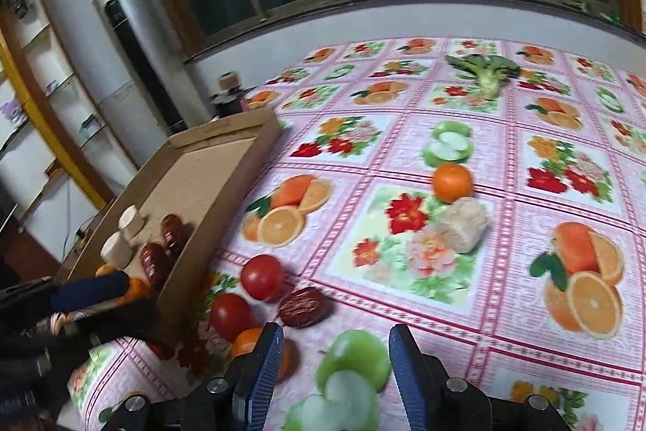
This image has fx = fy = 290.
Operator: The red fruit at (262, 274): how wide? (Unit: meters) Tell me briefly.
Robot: Just about 0.029 metres.
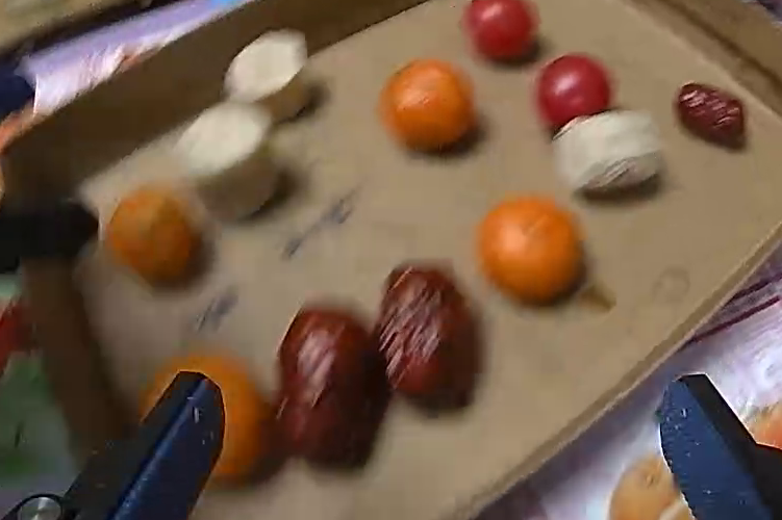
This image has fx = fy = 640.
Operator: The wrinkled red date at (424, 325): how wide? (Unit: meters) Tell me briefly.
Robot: Just about 0.030 metres.
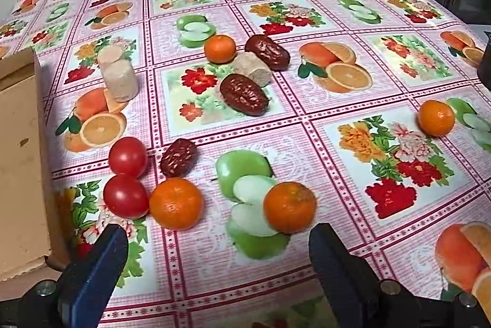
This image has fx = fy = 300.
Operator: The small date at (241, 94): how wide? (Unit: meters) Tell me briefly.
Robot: Just about 0.028 metres.
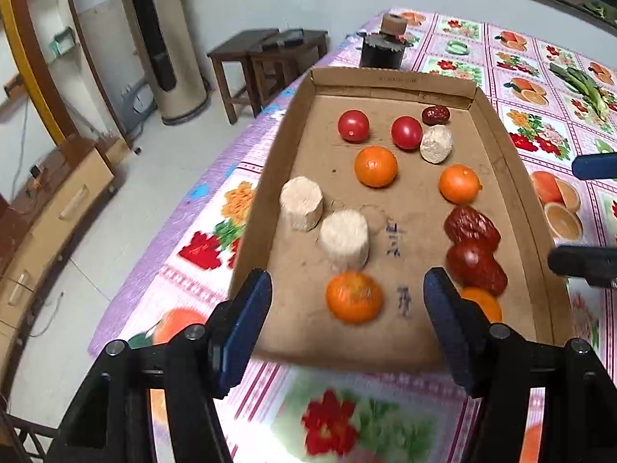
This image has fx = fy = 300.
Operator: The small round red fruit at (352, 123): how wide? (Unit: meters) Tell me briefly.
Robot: Just about 0.029 metres.
